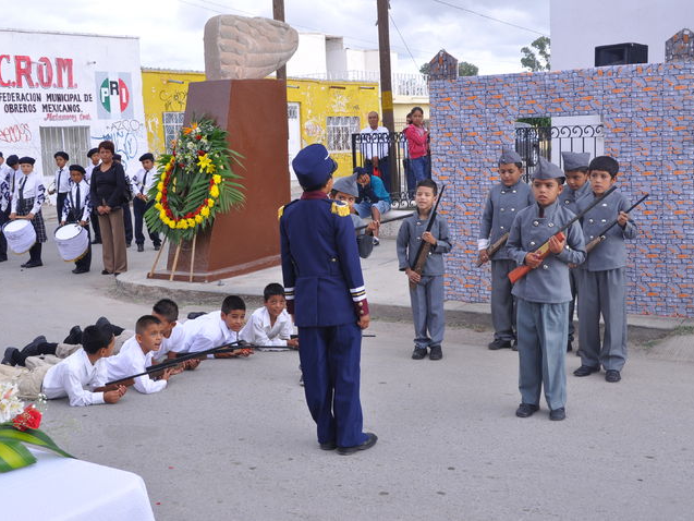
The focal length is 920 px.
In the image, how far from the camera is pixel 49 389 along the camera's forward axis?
23.4 feet

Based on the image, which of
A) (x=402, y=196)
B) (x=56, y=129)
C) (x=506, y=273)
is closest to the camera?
(x=506, y=273)

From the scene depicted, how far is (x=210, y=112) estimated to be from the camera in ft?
41.2

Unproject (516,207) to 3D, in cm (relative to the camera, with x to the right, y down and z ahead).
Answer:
(152, -47, 823)

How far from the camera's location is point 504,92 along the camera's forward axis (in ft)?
32.0

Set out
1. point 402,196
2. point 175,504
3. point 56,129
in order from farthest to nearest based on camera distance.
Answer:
point 56,129, point 402,196, point 175,504

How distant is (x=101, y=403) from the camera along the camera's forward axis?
7045mm

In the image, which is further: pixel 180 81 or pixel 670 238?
pixel 180 81

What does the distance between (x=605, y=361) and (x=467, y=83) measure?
150 inches

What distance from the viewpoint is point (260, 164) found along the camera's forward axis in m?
12.9

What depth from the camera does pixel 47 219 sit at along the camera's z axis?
23.4 m

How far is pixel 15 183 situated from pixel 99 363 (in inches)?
361

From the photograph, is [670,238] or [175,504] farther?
[670,238]

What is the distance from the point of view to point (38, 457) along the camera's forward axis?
389 cm

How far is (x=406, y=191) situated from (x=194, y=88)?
5968 millimetres

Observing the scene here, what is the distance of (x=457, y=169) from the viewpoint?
33.0ft

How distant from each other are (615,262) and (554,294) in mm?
1367

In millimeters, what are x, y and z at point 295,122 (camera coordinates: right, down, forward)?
(-1891, -5091, 34042)

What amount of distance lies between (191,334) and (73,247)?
6279mm

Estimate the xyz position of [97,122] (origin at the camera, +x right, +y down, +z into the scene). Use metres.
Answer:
(-7.39, -4.08, 27.34)

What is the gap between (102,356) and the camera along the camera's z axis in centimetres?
718

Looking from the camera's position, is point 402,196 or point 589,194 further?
point 402,196

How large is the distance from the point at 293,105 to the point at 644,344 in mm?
26529
